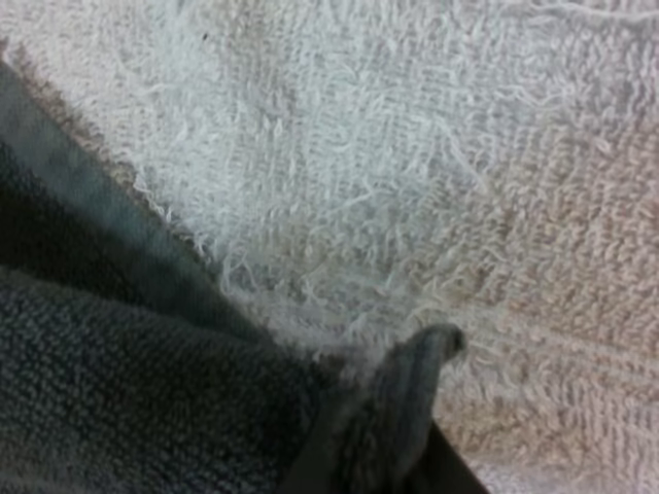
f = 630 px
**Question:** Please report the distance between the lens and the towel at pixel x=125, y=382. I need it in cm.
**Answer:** 12.4 cm.

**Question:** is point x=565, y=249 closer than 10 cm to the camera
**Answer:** No.

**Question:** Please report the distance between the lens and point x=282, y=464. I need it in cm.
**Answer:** 11.7 cm.

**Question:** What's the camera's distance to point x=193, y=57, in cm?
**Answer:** 13.7 cm.

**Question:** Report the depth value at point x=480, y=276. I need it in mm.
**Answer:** 135 mm.

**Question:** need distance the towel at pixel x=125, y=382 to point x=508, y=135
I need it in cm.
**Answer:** 9.0 cm.

